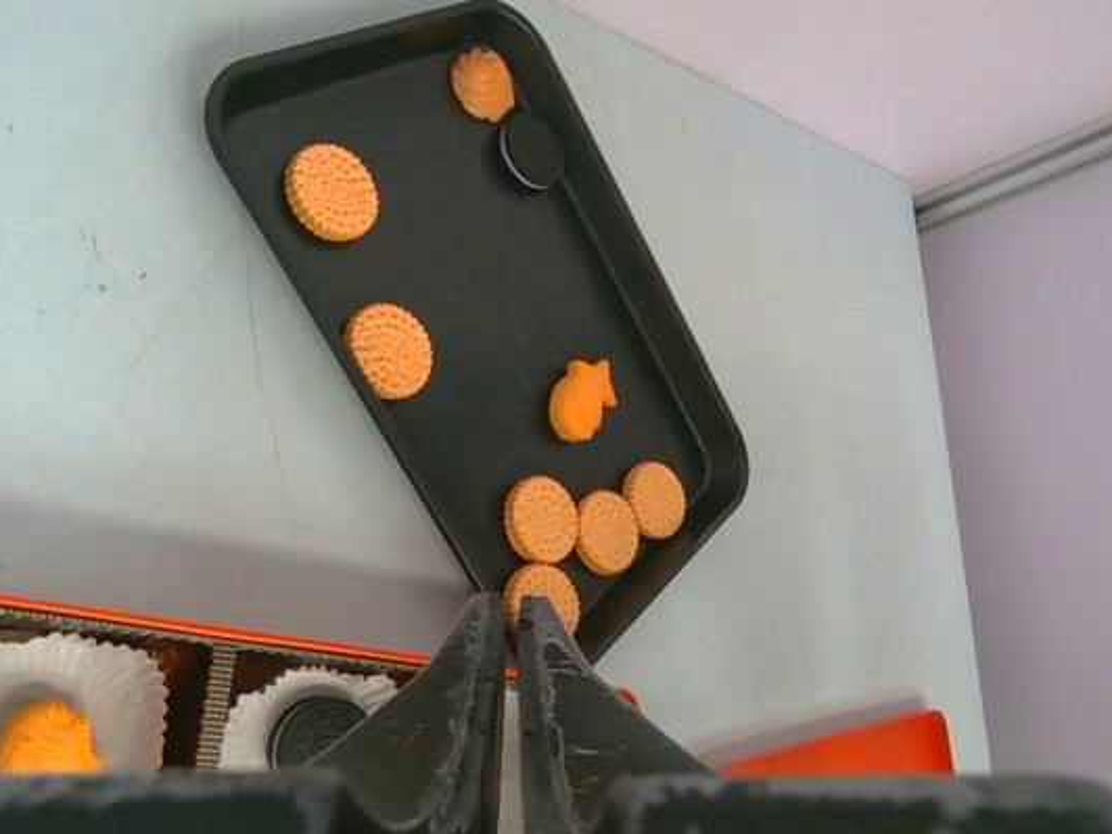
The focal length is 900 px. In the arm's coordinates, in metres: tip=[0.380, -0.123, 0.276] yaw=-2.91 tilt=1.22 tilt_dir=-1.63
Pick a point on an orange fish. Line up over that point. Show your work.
Orange fish: pixel (584, 398)
Spot straight below the gripper: (117, 673)
Error right in the picture ≈ 0.242 m
Error up in the picture ≈ 0.164 m
Picture right, in the arm's axes = (cos(yaw), sin(yaw)) = (cos(-2.91), sin(-2.91)) = (-0.973, -0.230)
Picture up, in the arm's axes = (-sin(yaw), cos(yaw)) = (0.230, -0.973)
Move = error right × picture right + error up × picture up = 0.242 × (-0.973, -0.230) + 0.164 × (0.230, -0.973) = (-0.198, -0.215) m
Target = tip + move = (0.380, -0.123) + (-0.198, -0.215) = (0.182, -0.338) m
Distance to move = √((-0.198)² + (-0.215)²) = 0.292 m
Lined up before the move (within 0.02 m)? 0.292 ≥ 0.02, so no
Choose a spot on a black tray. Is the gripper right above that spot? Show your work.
Black tray: pixel (523, 272)
Spot straight below the gripper: (117, 673)
Error right in the picture ≈ 0.208 m
Error up in the picture ≈ 0.239 m
Picture right, in the arm's axes = (cos(yaw), sin(yaw)) = (cos(-2.91), sin(-2.91)) = (-0.973, -0.230)
Picture up, in the arm's axes = (-sin(yaw), cos(yaw)) = (0.230, -0.973)
Move = error right × picture right + error up × picture up = 0.208 × (-0.973, -0.230) + 0.239 × (0.230, -0.973) = (-0.147, -0.280) m
Target = tip + move = (0.380, -0.123) + (-0.147, -0.280) = (0.233, -0.403) m
Distance to move = √((-0.147)² + (-0.280)²) = 0.316 m
Lined up (within 0.02 m)? 0.316 ≥ 0.02, so no
